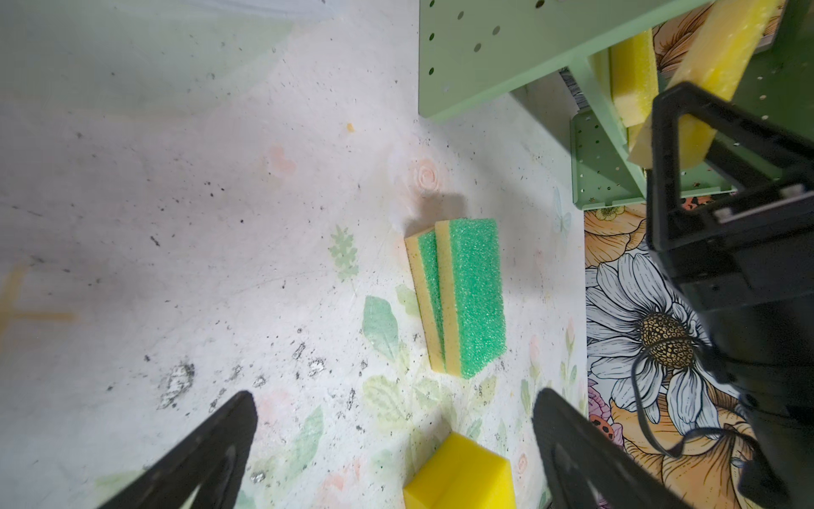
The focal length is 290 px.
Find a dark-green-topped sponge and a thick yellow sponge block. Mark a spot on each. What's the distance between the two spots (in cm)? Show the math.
Dark-green-topped sponge: at (467, 244), depth ≈ 23.0 cm
Thick yellow sponge block: at (464, 478), depth ≈ 22.4 cm
Gap in the image plane ≈ 17.1 cm
Depth gap = 23.0 - 22.4 = 0.6 cm
Total distance = √(gap in the image plane² + depth gap²) = √(17.1² + 0.6²) = 17.1 cm
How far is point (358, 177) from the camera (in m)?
0.207
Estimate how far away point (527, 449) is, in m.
0.389
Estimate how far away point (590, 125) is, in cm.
58.8
